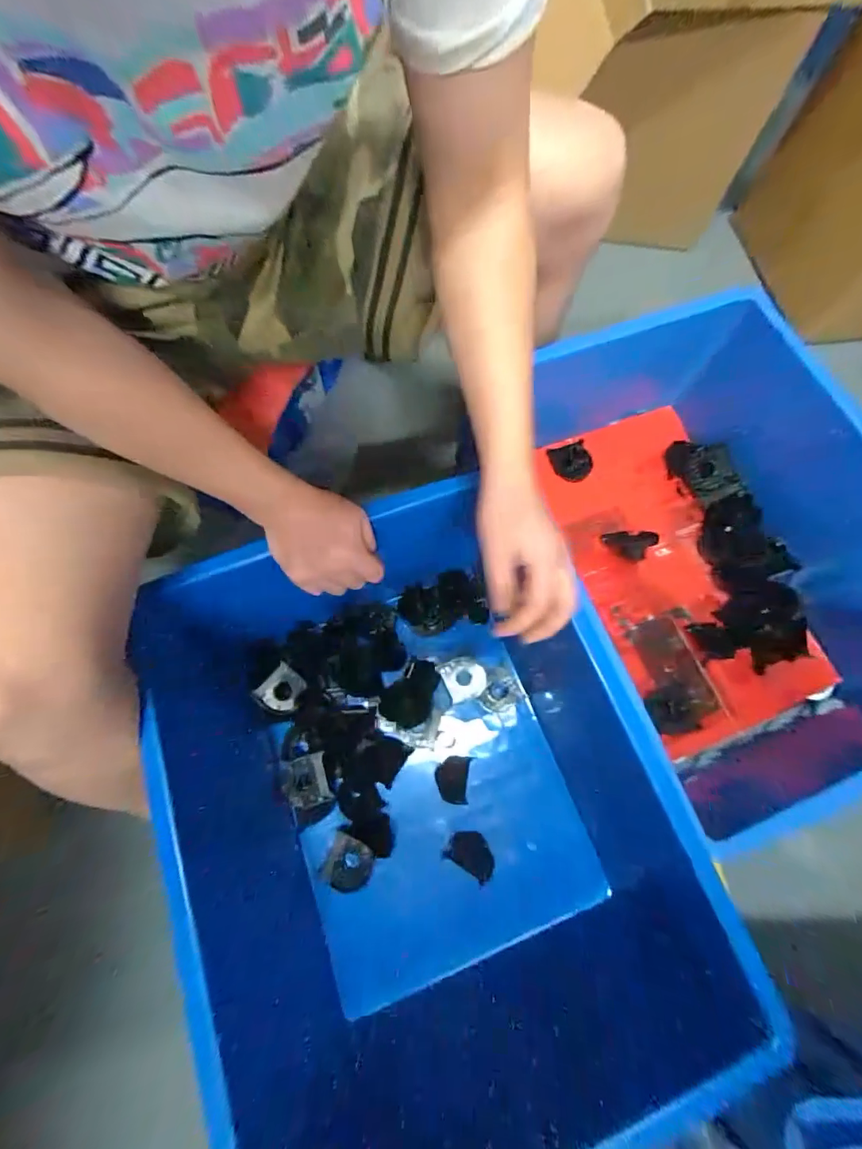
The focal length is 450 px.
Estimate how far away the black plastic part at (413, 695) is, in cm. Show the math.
Endpoints: (433, 662), (390, 723)
Physical size: about 11.0 cm
Apparent size = sqrt((433 - 390)^2 + (723 - 662)^2) = 75 px
Depth = focal length * physical size / apparent size = 450 * 11.0 / 75 = 66.0 cm
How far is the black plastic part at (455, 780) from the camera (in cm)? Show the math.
Endpoints: (452, 755), (452, 805)
Physical size: about 7.0 cm
Apparent size = 805 - 755 = 50 px
Depth = focal length * physical size / apparent size = 450 * 7.0 / 50 = 63.0 cm
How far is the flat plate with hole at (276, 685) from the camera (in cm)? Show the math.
Endpoints: (298, 673), (263, 709)
Physical size: about 7.0 cm
Apparent size = sqrt((298 - 263)^2 + (709 - 673)^2) = 50 px
Depth = focal length * physical size / apparent size = 450 * 7.0 / 50 = 63.0 cm
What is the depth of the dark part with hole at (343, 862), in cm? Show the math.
Endpoints: (360, 840), (336, 891)
Physical size: about 7.4 cm
Apparent size = sqrt((360 - 336)^2 + (891 - 840)^2) = 56 px
Depth = focal length * physical size / apparent size = 450 * 7.4 / 56 = 59.5 cm
